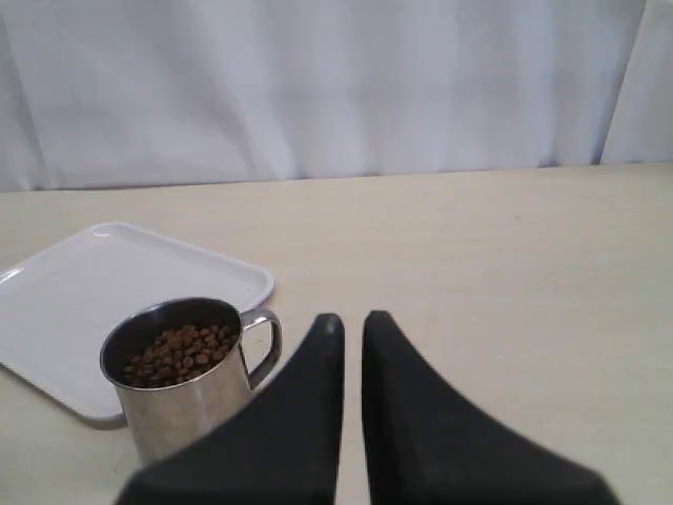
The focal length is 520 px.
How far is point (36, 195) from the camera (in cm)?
71.5
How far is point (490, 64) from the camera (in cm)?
64.0
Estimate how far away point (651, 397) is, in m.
0.365
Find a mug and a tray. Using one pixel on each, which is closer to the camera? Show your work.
Mug: at (166, 418), depth ≈ 30.4 cm
Tray: at (64, 297), depth ≈ 49.8 cm
Depths: 30.4 < 49.8
Closer to the camera: mug
